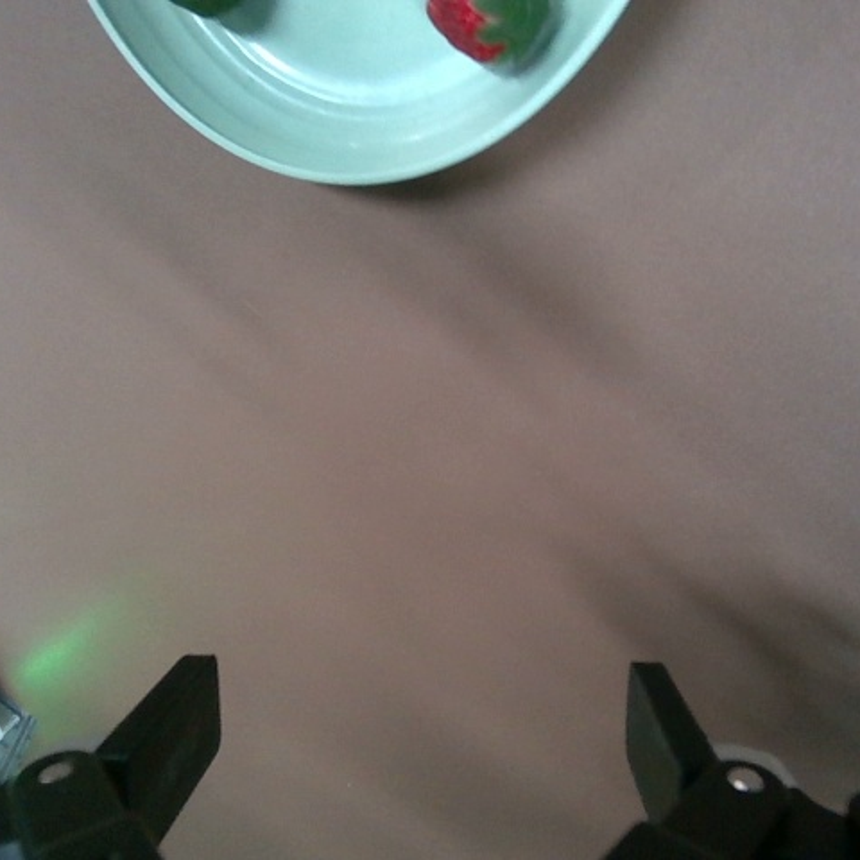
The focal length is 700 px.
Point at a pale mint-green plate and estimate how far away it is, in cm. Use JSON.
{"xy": [321, 90], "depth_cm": 22.5}
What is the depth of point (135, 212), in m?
0.281
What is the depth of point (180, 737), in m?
0.130
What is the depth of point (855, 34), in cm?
18.0
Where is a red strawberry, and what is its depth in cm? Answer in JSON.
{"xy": [491, 31], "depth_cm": 18.3}
